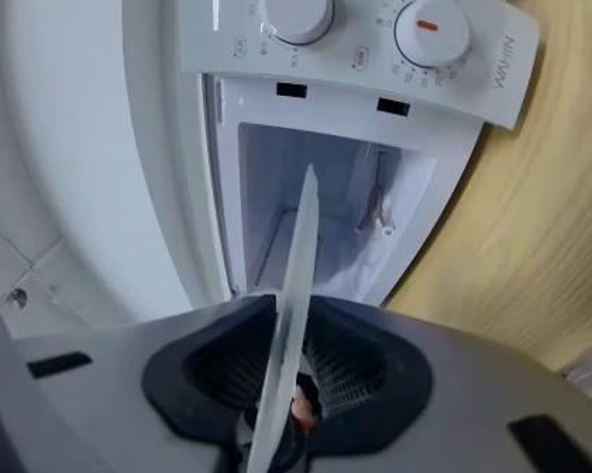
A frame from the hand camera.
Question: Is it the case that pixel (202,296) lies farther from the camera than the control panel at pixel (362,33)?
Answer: Yep

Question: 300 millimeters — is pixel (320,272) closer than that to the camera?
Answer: Nope

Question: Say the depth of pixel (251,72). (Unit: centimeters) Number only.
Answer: 10.6

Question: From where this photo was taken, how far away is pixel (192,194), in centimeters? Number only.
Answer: 87.7

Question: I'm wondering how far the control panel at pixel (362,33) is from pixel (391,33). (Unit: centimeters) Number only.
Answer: 1.6

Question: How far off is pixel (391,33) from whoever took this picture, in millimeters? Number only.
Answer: 79

